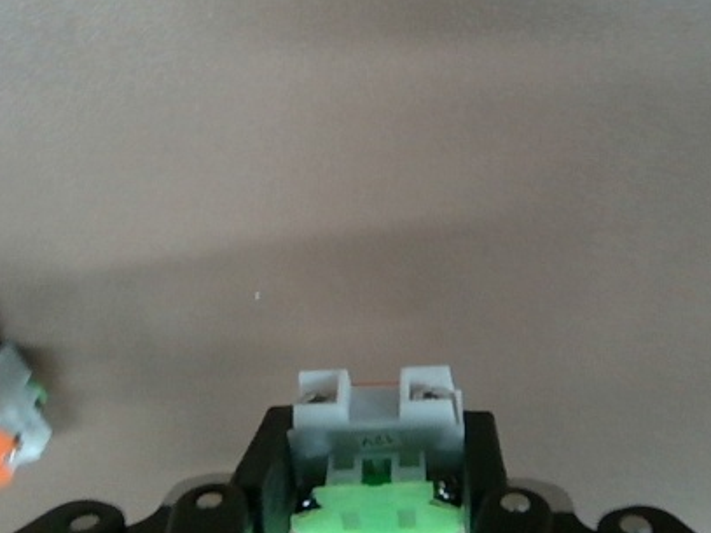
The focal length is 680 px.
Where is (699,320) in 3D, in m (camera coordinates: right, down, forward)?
(0.140, 0.022, 0.265)

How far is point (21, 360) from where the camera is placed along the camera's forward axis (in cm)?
24.5

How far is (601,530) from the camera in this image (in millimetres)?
110

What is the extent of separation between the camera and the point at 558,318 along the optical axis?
0.258m

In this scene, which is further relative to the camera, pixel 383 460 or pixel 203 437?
pixel 203 437

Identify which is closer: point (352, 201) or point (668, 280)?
point (352, 201)

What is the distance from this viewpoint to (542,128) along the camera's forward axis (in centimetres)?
22.7

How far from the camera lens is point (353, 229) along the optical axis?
0.775 feet

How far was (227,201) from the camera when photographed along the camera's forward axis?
0.750 ft

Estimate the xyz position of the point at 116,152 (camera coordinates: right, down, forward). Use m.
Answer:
(-0.075, -0.036, 0.220)

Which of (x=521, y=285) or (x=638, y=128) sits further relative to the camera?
(x=521, y=285)

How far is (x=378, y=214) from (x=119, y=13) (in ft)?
0.334

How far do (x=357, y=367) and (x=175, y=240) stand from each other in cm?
8.1

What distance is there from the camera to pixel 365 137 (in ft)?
0.732

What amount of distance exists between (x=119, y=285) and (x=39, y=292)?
2.6 cm

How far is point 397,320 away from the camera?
0.252 meters

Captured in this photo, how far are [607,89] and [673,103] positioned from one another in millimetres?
26
